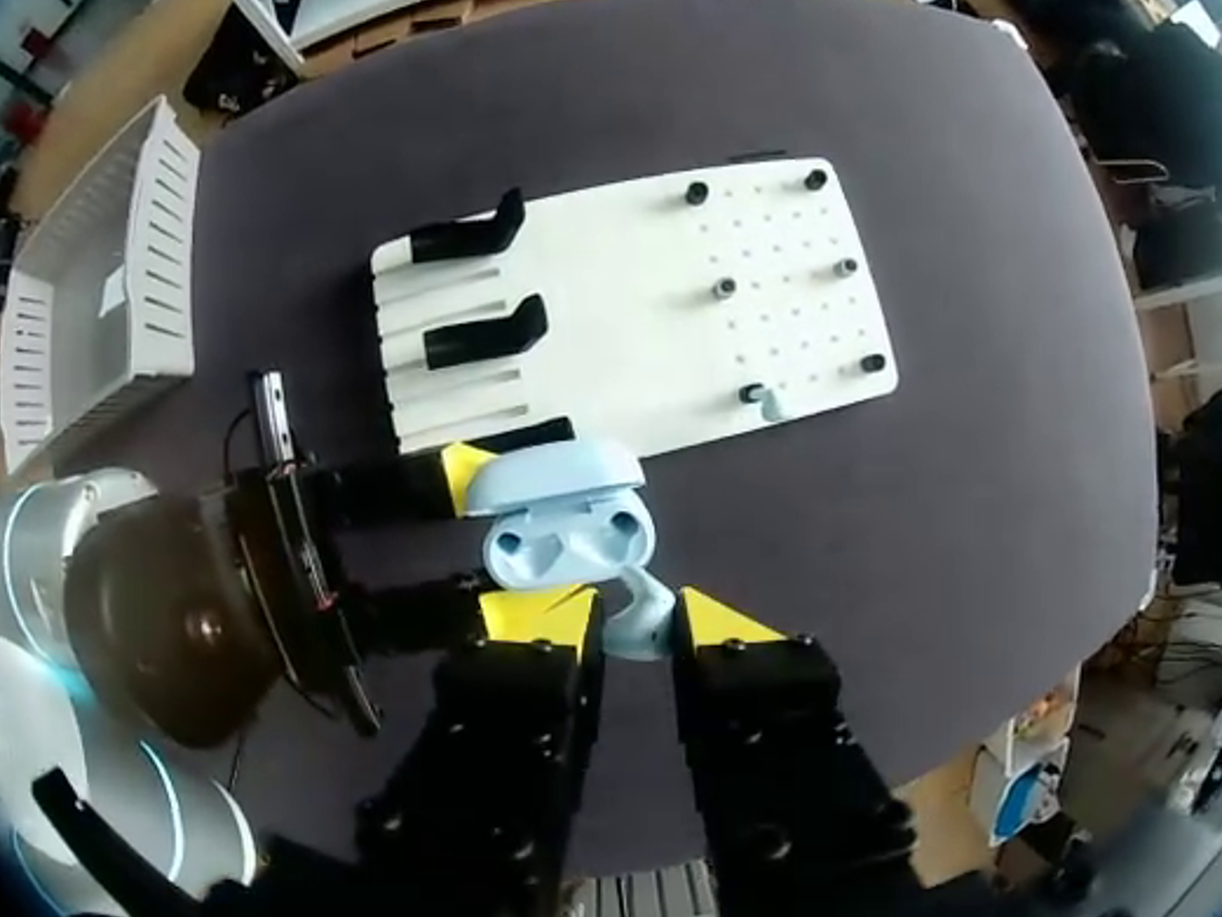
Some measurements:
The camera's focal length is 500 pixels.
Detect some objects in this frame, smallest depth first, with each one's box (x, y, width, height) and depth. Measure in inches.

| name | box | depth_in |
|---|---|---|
| black L-shaped part | [408, 188, 117, 77] | 9.4 |
| black L-shaped part | [422, 293, 127, 78] | 9.5 |
| white pegboard tray | [373, 159, 525, 298] | 10.7 |

